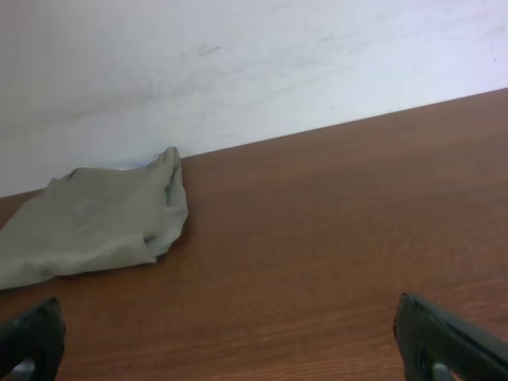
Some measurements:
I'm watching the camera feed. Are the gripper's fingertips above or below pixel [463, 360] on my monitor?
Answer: above
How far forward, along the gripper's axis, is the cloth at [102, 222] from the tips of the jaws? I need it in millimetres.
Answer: roughly 294 mm
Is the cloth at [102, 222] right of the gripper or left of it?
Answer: left
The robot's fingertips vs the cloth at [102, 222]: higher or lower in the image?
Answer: lower
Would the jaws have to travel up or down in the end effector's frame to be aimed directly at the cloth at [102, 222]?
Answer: down
